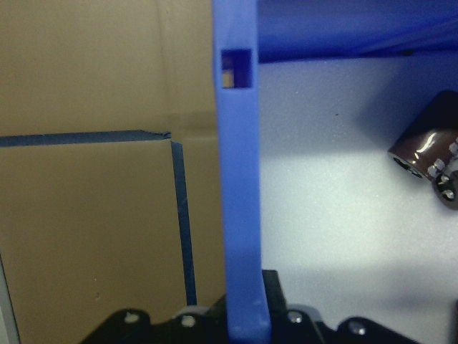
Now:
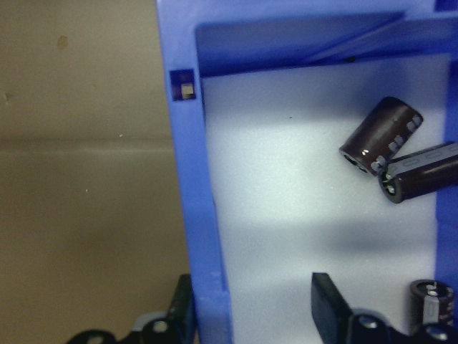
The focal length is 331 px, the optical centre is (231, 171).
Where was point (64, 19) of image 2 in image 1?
out of view
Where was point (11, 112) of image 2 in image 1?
out of view
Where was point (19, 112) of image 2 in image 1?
out of view
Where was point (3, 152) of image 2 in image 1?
out of view
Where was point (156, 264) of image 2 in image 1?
out of view
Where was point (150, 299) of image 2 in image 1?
out of view
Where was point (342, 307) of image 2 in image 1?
on the gripper
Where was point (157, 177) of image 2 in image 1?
out of view
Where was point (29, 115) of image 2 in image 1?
out of view
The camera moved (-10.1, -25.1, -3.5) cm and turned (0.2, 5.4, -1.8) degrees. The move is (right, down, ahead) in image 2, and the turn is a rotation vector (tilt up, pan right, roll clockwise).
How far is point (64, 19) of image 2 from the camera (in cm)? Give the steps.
Match in image 1: out of view, so can't triangulate
Estimated depth ≈ 23.6 cm
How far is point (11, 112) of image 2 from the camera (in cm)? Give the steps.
Match in image 1: out of view, so can't triangulate
Estimated depth ≈ 24.5 cm
